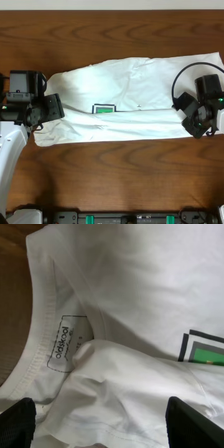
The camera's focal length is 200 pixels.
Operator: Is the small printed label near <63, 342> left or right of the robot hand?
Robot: left
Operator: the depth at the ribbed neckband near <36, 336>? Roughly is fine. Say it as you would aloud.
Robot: twenty centimetres
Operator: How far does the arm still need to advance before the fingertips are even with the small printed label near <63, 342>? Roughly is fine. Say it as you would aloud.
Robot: eleven centimetres
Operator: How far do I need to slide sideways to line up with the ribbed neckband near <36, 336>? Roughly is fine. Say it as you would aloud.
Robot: six centimetres left
